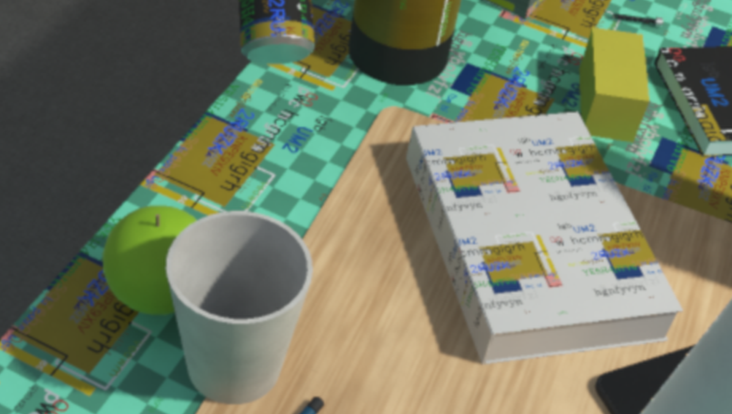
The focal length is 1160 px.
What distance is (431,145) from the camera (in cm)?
89.0

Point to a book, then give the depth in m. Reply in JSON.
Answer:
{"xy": [537, 238], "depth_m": 0.836}

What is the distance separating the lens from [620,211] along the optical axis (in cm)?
86.4

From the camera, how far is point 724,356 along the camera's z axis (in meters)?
0.38

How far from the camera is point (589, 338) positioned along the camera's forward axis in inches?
31.88

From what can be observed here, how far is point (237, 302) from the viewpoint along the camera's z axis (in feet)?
2.54

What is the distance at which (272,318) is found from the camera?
0.67m

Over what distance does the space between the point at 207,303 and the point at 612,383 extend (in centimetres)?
27.5

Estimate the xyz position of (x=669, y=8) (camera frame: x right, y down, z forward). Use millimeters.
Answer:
(284, -187, 1108)

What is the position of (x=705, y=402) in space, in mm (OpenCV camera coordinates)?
(113, 65, 398)

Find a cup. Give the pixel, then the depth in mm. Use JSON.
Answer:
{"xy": [237, 286], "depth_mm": 765}

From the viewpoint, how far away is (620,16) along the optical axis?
3.546 feet

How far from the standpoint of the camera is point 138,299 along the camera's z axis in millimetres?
758
